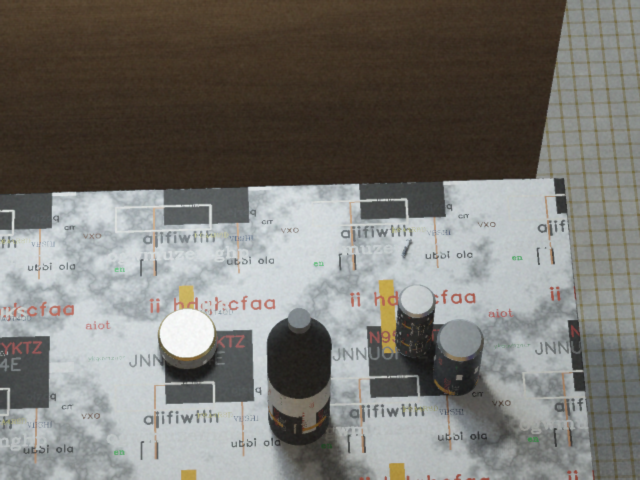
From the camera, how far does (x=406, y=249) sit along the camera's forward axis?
357.3 cm

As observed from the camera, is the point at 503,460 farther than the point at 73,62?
No

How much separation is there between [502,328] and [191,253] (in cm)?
47.2

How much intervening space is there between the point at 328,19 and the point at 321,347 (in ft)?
2.113

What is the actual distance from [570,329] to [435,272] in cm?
21.6

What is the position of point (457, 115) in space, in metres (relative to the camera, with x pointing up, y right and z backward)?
(0.202, 0.223, -3.905)

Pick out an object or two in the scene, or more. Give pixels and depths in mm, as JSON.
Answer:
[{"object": "bottle", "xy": [299, 378], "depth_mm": 3232}]

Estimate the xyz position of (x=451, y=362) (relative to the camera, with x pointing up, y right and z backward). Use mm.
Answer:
(-171, 184, -3369)

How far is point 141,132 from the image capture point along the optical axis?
391.3 cm

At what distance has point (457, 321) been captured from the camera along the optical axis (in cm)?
338.5

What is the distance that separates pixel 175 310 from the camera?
3491mm

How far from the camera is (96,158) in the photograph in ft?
13.056

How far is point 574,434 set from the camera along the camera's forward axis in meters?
3.436

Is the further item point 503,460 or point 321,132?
point 321,132

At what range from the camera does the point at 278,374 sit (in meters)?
3.244

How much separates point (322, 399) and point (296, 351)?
14.6 cm

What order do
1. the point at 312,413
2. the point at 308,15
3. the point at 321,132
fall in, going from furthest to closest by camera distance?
the point at 321,132 > the point at 308,15 > the point at 312,413

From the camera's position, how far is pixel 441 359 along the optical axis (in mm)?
3383
